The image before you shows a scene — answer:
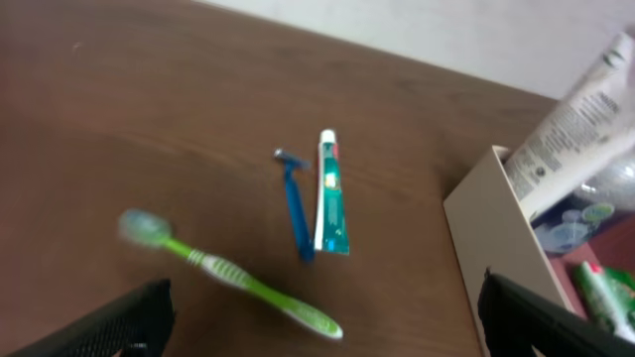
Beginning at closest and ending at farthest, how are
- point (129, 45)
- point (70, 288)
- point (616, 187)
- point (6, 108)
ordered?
point (70, 288) → point (616, 187) → point (6, 108) → point (129, 45)

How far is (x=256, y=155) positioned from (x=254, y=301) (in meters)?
0.15

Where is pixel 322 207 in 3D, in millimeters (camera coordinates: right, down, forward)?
(3, 27, 304)

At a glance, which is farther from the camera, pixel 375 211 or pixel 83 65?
pixel 83 65

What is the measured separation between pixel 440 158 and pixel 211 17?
0.41 meters

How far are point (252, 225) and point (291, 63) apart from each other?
28.7 centimetres

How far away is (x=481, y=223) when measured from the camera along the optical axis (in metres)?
0.29

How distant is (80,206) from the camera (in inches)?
10.17

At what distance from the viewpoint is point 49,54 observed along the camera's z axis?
0.37 m

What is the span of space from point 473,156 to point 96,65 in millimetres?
487

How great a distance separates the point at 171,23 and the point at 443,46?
448 millimetres

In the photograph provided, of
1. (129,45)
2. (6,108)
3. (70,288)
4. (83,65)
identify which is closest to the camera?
(70,288)

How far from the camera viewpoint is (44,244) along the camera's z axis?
0.765ft

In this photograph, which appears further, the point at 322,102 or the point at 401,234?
the point at 322,102

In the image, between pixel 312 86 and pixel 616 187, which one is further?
pixel 312 86

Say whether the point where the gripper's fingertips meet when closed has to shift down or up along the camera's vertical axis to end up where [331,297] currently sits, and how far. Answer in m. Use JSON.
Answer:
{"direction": "down", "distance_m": 0.063}

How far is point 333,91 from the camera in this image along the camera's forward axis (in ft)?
1.50

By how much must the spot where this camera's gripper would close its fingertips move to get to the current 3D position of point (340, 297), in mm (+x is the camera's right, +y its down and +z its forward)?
(18, 63, 168)

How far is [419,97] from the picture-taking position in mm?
507

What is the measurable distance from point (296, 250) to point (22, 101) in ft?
1.00

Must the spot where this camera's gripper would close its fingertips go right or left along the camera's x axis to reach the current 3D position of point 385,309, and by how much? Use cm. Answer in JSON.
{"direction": "right", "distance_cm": 5.5}

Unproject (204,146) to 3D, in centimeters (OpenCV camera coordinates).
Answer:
(-11.9, -3.4, 33.3)

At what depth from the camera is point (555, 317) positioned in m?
0.07

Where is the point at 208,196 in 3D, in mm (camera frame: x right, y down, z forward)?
(-101, 16, 295)

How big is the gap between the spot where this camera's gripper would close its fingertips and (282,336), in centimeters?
16.2

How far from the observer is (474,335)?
0.09m

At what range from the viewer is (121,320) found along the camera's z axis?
71 millimetres
